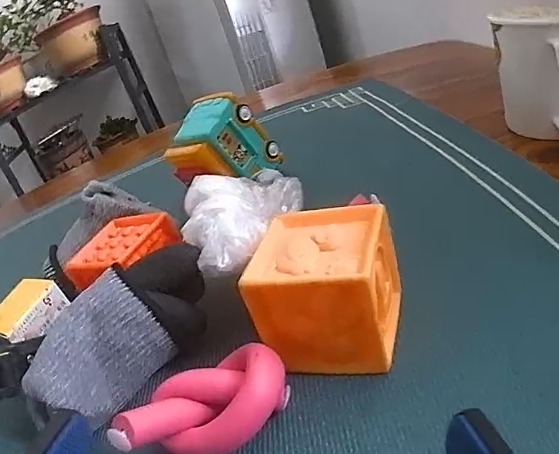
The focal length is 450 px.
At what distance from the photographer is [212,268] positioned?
21.2 cm

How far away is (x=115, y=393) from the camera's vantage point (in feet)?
0.645

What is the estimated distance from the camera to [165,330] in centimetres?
21.2

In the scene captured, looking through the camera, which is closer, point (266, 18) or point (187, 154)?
point (187, 154)

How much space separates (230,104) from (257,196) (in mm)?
132

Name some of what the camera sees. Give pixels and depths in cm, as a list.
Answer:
- orange embossed cube (325, 292): 16.8 cm
- pink knotted tube (204, 410): 17.3 cm
- white mug (543, 79): 29.2 cm

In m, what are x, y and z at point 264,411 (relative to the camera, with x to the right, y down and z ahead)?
(-0.006, 0.070, 0.163)

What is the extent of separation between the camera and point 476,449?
3.34 inches

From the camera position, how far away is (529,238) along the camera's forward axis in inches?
8.87

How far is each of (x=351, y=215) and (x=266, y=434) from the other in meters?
0.100

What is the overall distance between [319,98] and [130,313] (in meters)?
0.456

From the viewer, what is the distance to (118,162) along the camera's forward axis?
2.193 ft

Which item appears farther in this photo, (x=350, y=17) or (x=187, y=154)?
(x=350, y=17)

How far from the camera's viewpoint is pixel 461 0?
2.159 ft

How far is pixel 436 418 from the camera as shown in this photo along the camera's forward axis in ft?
0.509

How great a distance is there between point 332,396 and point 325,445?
0.081 feet

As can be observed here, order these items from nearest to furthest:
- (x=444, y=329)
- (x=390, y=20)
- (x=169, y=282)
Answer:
(x=444, y=329) < (x=169, y=282) < (x=390, y=20)

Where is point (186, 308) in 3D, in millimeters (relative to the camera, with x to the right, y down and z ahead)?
(-46, 40, 221)
